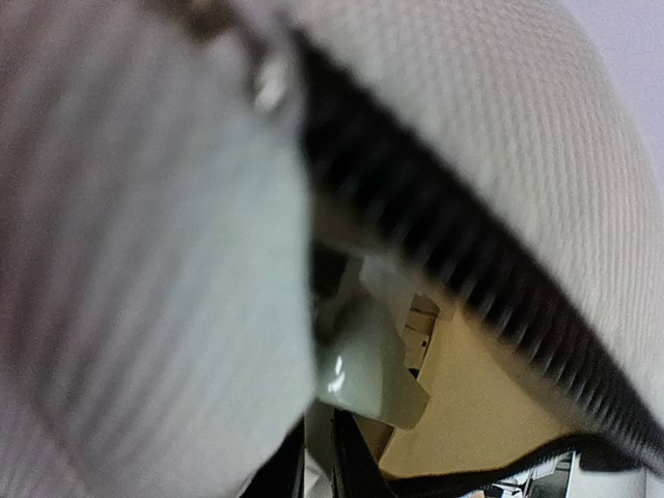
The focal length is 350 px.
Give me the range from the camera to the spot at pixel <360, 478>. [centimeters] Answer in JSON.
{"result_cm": 6.0}

